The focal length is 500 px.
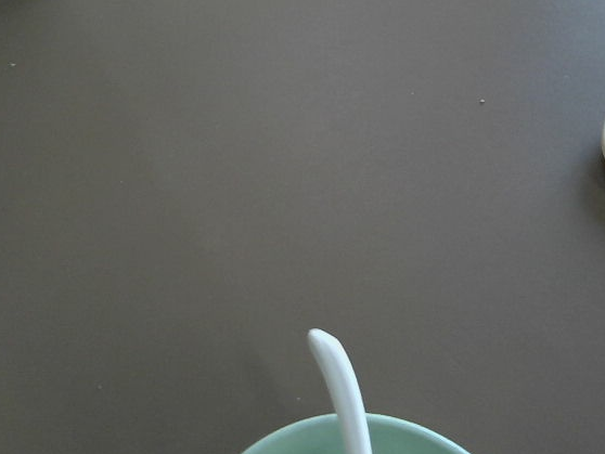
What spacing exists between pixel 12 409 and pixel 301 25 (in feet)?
0.995

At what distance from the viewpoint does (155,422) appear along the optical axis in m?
0.258

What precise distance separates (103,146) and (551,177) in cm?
28.6

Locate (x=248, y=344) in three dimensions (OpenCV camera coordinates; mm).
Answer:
(-28, 62, 266)

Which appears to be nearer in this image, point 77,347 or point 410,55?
point 77,347

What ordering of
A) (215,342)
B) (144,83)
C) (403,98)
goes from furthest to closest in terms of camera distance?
1. (144,83)
2. (403,98)
3. (215,342)

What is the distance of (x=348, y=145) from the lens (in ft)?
1.010

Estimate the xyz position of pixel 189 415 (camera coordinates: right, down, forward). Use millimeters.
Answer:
(-57, 95, 256)

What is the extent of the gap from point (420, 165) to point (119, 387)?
0.678 feet

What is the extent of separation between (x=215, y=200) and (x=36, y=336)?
12.8 centimetres

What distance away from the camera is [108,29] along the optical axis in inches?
15.96

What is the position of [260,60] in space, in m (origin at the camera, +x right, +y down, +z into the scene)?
(-0.029, -0.118, 0.355)

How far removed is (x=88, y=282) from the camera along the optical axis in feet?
0.998

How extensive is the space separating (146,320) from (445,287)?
16.4cm

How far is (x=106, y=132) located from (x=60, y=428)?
7.61 inches

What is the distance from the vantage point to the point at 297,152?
1.029 ft

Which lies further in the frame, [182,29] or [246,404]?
[182,29]

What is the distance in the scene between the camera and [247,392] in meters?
0.255

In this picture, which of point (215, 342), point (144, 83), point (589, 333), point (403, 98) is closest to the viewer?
point (589, 333)

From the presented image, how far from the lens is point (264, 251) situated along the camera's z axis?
0.288 meters

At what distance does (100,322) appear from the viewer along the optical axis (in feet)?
0.953

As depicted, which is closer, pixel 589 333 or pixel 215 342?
pixel 589 333

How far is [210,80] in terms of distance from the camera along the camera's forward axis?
0.357 meters
